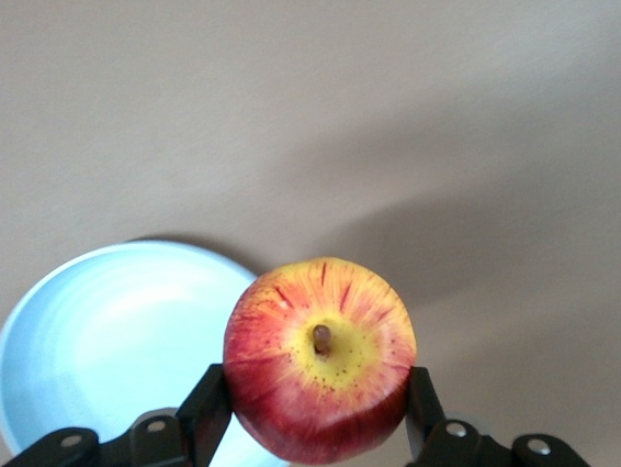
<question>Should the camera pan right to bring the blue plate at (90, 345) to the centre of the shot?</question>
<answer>no</answer>
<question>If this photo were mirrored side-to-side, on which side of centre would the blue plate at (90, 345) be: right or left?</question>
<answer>right</answer>
